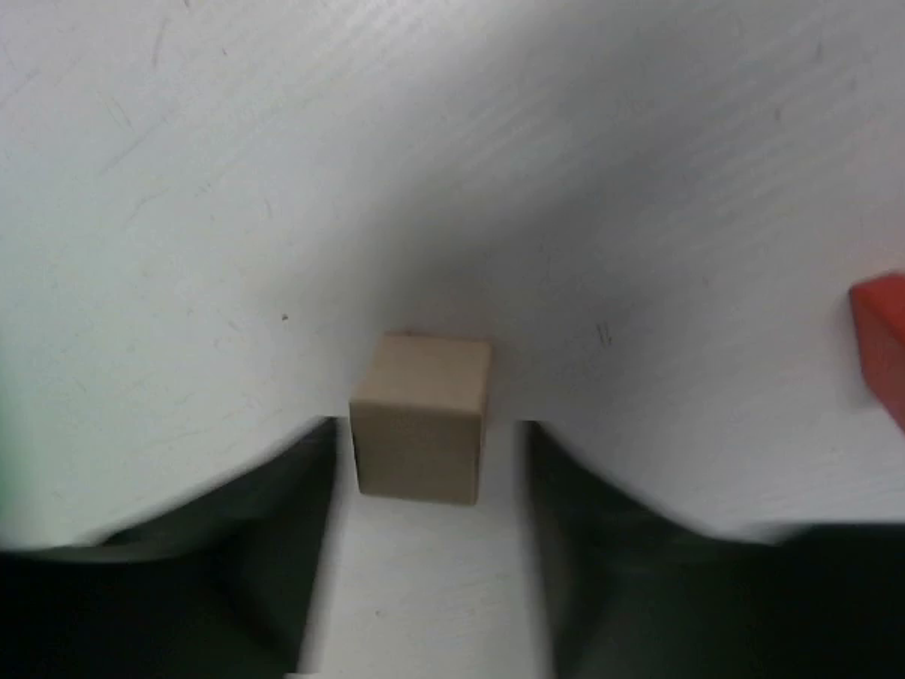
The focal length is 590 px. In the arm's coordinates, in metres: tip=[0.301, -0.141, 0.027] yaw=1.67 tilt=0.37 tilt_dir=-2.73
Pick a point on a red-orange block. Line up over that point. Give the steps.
Red-orange block: pixel (898, 308)
Going straight down, the gripper lands at: (429, 432)
Offset right in the picture ≈ 0.096 m
Offset up in the picture ≈ 0.041 m
Picture right, in the arm's axes = (cos(yaw), sin(yaw)) = (cos(1.67), sin(1.67)) = (-0.099, 0.995)
Picture up, in the arm's axes = (-sin(yaw), cos(yaw)) = (-0.995, -0.099)
Move = offset right * picture right + offset up * picture up = 0.096 * (-0.099, 0.995) + 0.041 * (-0.995, -0.099) = (-0.050, 0.091) m
New position = tip + move = (0.301, -0.141) + (-0.050, 0.091) = (0.251, -0.050) m
Length of the move = sqrt((-0.050)^2 + 0.091^2) = 0.104 m
Lined up before the move (within 0.02 m)? 0.104 >= 0.02, so no
